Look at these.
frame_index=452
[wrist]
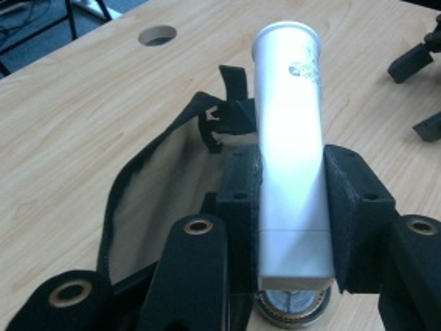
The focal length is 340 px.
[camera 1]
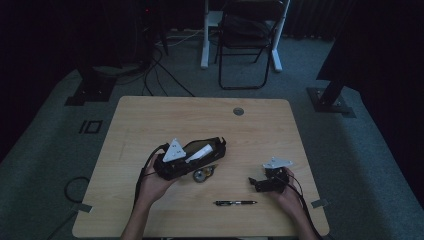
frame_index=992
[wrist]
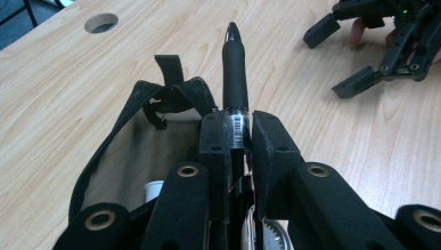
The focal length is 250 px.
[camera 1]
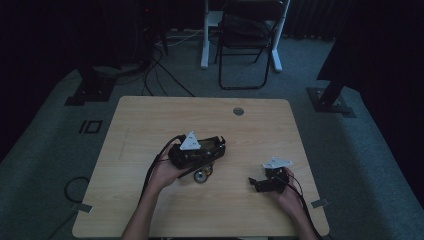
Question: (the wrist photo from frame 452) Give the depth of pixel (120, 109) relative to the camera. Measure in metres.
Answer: It's roughly 0.359 m from the lens.

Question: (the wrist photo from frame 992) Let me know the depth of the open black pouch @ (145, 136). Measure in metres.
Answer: Maybe 0.248 m.

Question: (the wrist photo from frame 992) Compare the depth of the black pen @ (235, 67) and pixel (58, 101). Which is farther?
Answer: It's pixel (58, 101).

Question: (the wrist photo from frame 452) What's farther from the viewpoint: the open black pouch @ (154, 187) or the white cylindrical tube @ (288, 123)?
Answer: Probably the open black pouch.

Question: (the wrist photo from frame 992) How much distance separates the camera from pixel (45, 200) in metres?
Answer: I'd say 0.214 m.

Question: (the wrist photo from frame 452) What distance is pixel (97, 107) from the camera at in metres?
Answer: Maybe 0.364 m.

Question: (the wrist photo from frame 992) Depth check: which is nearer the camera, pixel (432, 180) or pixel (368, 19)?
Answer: Pixel (432, 180) is closer to the camera.

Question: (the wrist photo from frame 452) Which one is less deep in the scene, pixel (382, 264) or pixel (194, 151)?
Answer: Pixel (382, 264).

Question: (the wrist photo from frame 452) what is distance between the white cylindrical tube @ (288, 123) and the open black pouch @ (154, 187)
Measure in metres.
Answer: I'd say 0.196 m.

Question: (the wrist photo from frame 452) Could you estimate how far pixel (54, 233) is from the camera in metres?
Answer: Pixel (54, 233) sits about 0.274 m away.

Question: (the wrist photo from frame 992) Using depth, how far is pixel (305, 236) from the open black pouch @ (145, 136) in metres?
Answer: I get 0.208 m.

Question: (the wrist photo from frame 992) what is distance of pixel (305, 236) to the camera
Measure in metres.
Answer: Its depth is about 0.065 m.

